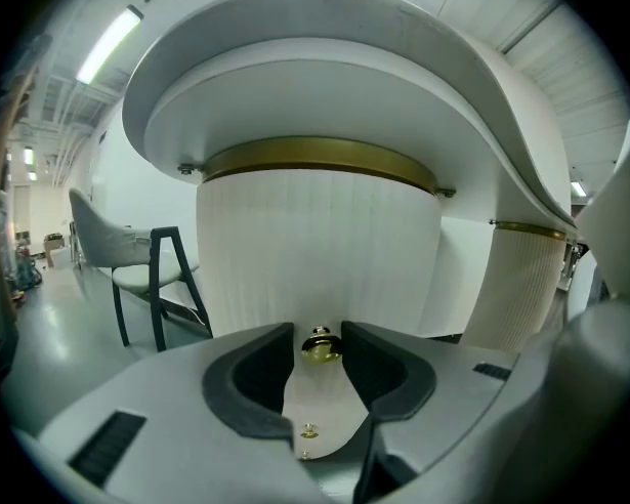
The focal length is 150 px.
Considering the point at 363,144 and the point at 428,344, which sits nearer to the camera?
the point at 428,344

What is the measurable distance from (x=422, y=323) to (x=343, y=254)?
872mm

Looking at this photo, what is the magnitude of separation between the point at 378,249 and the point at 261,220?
80mm

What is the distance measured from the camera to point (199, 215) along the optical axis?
0.115 metres

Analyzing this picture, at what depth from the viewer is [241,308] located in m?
0.111

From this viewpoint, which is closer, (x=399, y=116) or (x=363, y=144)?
(x=399, y=116)

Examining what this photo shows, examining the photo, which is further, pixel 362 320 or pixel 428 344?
pixel 362 320

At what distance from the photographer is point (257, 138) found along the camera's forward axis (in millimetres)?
110

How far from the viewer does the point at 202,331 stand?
797 millimetres

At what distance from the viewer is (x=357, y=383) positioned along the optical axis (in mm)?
78

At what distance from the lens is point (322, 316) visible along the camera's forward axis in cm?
10.2

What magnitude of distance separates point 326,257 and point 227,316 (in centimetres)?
9.7

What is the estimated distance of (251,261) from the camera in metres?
0.101

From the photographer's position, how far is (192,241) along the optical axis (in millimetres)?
723

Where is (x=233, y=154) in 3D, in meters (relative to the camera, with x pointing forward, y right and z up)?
(0.112, -0.071, 0.084)

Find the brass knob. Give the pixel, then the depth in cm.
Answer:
(322,346), 9.4 cm

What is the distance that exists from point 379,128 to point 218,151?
13.1 centimetres

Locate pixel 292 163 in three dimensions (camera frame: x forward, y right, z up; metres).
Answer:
(0.093, -0.015, 0.059)
